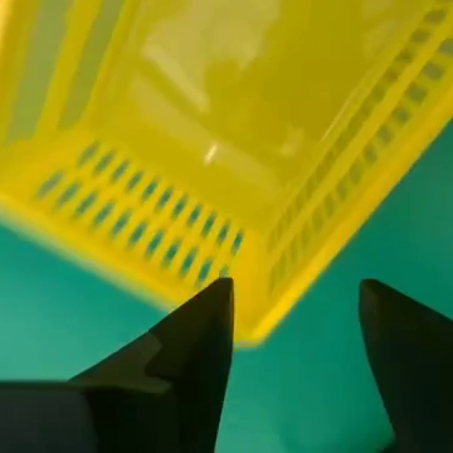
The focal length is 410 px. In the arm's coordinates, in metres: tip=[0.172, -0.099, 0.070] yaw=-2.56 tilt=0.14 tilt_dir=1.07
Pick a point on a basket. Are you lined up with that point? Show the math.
Basket: at (253, 313)
Where the gripper would land: (305, 230)
Offset right in the picture ≈ -0.019 m
Offset up in the picture ≈ -0.032 m
Picture right, in the arm's axes = (cos(yaw), sin(yaw)) = (cos(-2.56), sin(-2.56)) = (-0.836, -0.549)
Picture up, in the arm's axes = (-sin(yaw), cos(yaw)) = (0.549, -0.836)
Move = offset right * picture right + offset up * picture up = -0.019 * (-0.836, -0.549) + (-0.032) * (0.549, -0.836) = (-0.002, 0.037) m
New position = tip + move = (0.172, -0.099) + (-0.002, 0.037) = (0.170, -0.062) m
Length of the move = sqrt((-0.002)^2 + 0.037^2) = 0.037 m
Lined up (within 0.02 m)? 0.037 >= 0.02, so no
